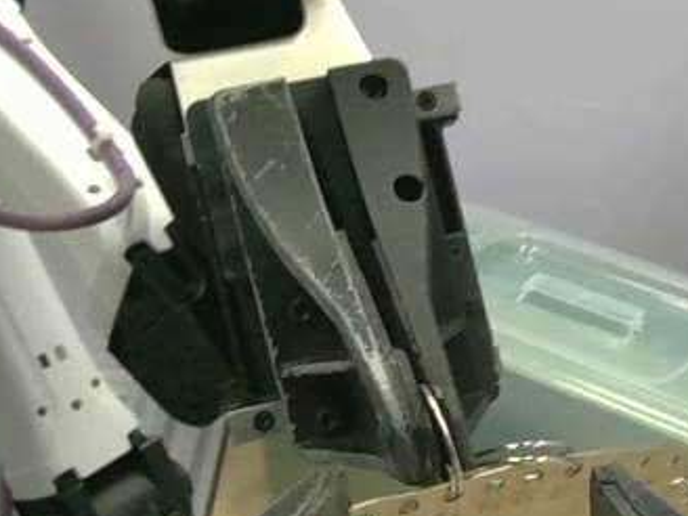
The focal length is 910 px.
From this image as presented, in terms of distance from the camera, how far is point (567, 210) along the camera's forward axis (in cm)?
78.6

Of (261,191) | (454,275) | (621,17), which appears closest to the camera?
(261,191)

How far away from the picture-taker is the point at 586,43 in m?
0.72

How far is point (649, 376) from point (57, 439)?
336 mm

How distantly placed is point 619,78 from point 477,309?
0.53 metres

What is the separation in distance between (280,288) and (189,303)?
0.426 ft

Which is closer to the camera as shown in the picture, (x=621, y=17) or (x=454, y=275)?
(x=454, y=275)

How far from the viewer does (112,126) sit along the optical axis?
1.409ft

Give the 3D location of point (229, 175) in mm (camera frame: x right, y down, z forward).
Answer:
(-29, -22, 249)

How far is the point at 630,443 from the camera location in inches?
20.15

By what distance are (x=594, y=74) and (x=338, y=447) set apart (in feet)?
1.87

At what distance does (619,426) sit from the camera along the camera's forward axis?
1.680ft

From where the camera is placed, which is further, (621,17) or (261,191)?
(621,17)

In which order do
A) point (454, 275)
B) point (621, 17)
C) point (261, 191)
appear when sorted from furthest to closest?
point (621, 17)
point (454, 275)
point (261, 191)

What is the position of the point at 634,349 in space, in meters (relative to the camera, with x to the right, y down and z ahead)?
(0.183, 0.057, 0.551)

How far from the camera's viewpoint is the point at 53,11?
733mm

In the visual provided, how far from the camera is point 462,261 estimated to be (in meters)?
0.26

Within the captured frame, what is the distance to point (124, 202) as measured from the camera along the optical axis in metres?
0.40

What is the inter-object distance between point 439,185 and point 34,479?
339 millimetres

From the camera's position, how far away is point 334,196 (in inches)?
9.57

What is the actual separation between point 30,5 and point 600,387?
51.1cm

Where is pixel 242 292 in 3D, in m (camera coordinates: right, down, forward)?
(-0.027, 0.010, 0.262)
